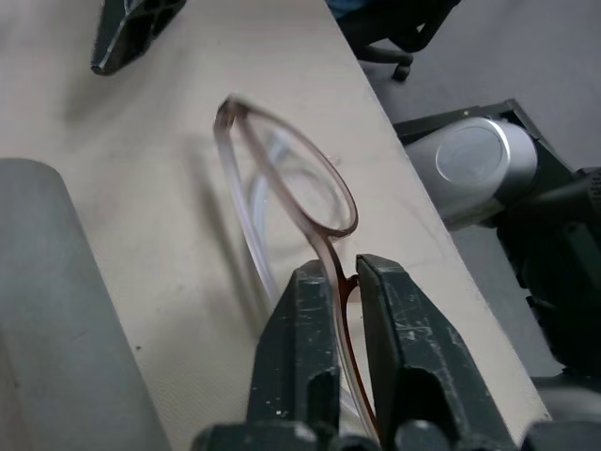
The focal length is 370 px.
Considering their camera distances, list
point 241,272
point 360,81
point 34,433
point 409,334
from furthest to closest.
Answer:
1. point 360,81
2. point 241,272
3. point 34,433
4. point 409,334

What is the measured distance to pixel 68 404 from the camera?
95 millimetres

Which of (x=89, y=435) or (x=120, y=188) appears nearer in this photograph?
(x=89, y=435)

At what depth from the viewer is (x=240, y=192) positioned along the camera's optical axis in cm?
14.1

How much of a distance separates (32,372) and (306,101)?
14.3 cm

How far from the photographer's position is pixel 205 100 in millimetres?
160

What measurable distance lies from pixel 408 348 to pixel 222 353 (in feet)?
0.243

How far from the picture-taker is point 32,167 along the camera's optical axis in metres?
0.122

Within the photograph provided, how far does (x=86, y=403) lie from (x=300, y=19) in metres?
0.191

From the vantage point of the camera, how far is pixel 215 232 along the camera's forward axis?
137 millimetres

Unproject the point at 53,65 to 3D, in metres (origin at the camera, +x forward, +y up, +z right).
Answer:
(0.149, 0.066, -0.101)

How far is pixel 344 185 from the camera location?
0.496 ft

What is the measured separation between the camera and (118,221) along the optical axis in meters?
0.129

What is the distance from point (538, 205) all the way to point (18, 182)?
12.86 inches

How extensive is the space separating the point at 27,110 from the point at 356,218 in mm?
131

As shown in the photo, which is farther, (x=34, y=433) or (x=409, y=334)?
(x=34, y=433)

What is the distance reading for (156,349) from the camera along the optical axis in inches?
4.50

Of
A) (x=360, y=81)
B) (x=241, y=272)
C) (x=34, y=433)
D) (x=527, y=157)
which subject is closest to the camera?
(x=34, y=433)

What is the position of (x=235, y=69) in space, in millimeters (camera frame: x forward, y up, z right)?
(170, 73, -30)

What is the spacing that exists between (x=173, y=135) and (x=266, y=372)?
0.383ft

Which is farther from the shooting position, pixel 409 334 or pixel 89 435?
pixel 89 435

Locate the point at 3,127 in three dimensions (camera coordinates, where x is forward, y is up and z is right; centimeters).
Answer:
(13.0, 3.6, -10.6)

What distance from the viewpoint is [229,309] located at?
0.415 feet
